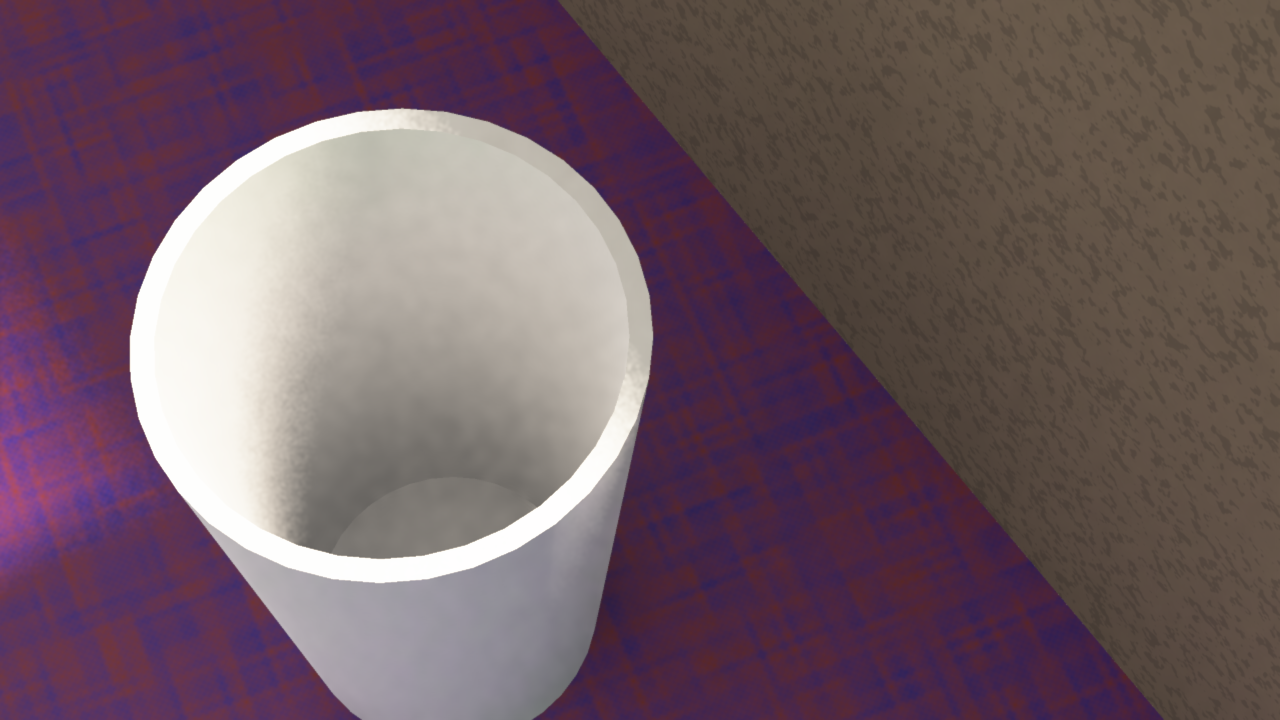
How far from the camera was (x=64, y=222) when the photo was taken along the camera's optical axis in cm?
48.1

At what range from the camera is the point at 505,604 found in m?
0.370

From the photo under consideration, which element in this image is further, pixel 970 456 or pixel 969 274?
pixel 970 456

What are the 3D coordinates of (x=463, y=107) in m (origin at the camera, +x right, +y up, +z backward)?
(-0.030, 0.043, -0.489)

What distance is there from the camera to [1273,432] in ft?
1.140

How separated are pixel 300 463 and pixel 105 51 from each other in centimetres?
10.6

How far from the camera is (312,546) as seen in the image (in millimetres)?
441

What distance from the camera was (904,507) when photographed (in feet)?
1.499

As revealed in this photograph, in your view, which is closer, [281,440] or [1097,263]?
[1097,263]

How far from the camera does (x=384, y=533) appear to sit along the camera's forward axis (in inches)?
17.79

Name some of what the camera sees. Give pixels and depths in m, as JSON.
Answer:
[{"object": "cup", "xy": [404, 402], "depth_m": 0.434}]

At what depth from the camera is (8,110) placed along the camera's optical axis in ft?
1.608

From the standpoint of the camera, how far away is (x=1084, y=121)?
1.125 feet

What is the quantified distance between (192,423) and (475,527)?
85mm

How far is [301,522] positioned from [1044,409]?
11.4cm

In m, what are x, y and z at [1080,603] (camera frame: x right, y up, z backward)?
(0.069, -0.038, -0.444)

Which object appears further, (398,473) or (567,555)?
(398,473)

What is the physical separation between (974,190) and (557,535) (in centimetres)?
7.7
